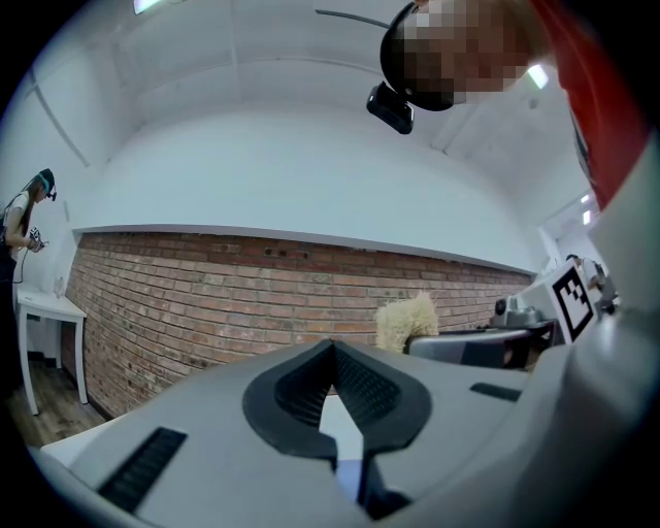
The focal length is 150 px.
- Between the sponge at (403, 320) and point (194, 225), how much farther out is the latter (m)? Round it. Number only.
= 0.51
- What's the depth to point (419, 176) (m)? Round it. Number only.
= 1.04
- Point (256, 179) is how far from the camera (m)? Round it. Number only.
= 0.76
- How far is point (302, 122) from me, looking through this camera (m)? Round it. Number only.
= 1.05
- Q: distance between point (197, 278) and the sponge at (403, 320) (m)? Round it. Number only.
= 0.93
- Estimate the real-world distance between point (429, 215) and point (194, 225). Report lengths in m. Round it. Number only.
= 1.37
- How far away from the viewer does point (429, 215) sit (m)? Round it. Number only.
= 0.90
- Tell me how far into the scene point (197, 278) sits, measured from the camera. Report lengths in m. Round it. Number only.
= 0.67
